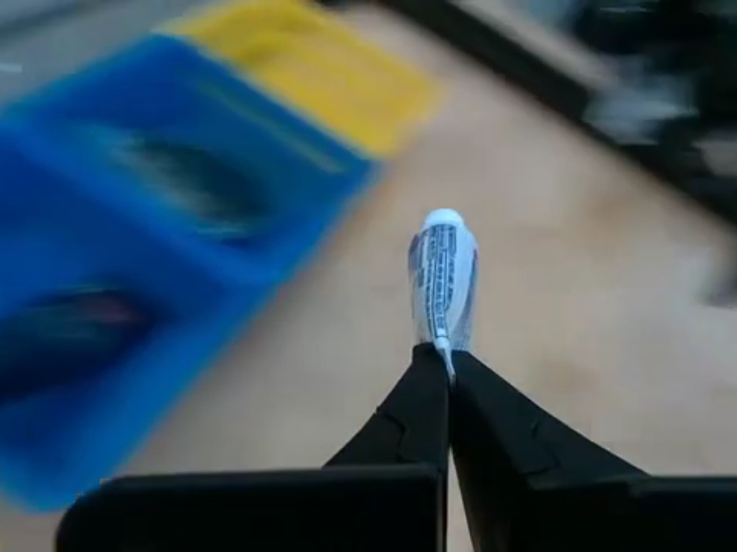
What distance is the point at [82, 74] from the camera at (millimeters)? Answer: 270 mm
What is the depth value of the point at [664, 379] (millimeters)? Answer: 349 mm
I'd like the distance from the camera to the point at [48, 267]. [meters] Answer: 0.262 m
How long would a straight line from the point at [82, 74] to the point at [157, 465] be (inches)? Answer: 8.0 in
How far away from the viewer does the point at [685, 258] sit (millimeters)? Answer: 437 mm
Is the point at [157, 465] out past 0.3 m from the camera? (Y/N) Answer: N
